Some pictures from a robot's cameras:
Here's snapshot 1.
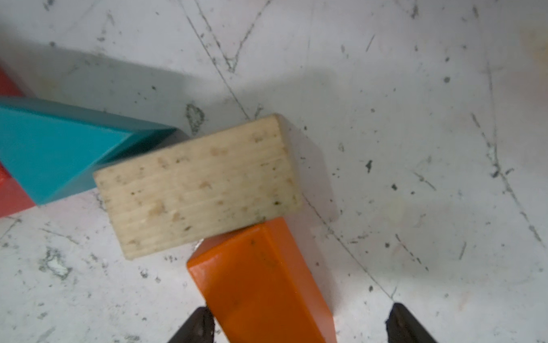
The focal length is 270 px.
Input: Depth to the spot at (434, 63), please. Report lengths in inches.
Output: 3.9
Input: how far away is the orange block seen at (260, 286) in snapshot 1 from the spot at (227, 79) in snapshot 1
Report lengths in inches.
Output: 2.9
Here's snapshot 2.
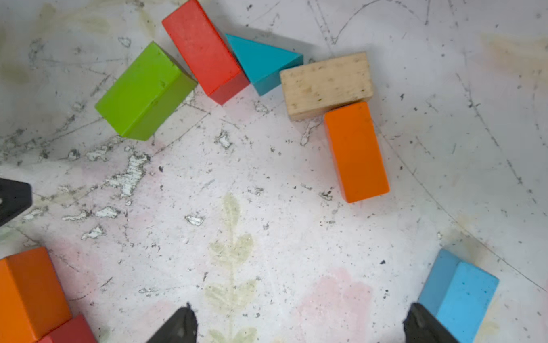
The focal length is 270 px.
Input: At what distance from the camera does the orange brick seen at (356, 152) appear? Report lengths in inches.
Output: 7.0
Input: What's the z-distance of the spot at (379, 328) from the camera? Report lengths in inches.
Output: 8.1
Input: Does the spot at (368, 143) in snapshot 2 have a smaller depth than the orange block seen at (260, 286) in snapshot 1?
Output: No.
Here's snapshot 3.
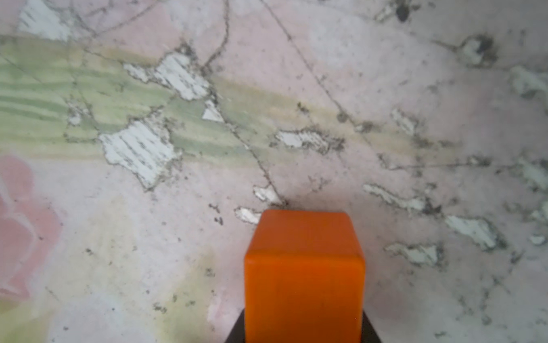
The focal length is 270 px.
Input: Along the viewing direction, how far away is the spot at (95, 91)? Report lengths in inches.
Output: 3.9
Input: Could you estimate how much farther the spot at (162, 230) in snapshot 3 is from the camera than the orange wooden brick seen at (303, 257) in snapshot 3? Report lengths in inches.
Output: 1.5
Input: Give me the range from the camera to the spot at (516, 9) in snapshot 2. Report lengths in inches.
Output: 7.5
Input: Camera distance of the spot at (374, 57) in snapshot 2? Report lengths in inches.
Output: 8.1
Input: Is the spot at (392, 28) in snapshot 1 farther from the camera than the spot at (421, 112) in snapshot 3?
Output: Yes.
